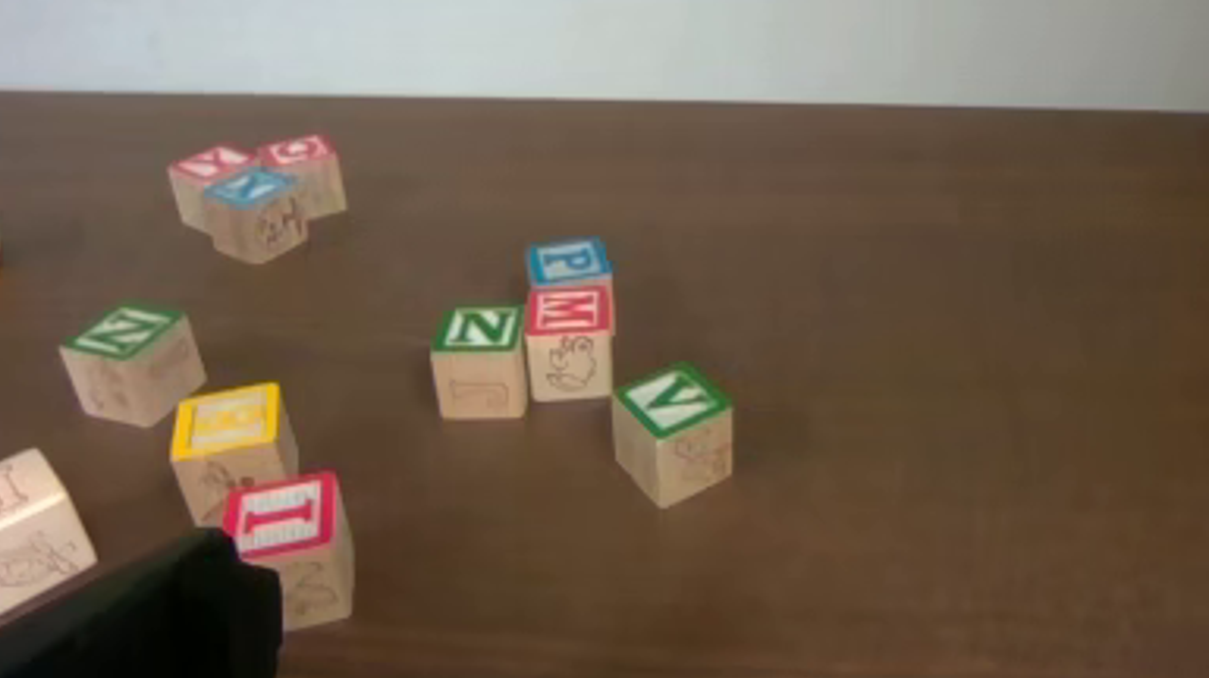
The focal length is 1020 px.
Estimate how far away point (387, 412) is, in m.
0.373
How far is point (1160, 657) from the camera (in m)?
0.288
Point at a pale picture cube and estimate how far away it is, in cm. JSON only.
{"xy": [133, 362], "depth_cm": 35.2}
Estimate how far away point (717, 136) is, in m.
0.591
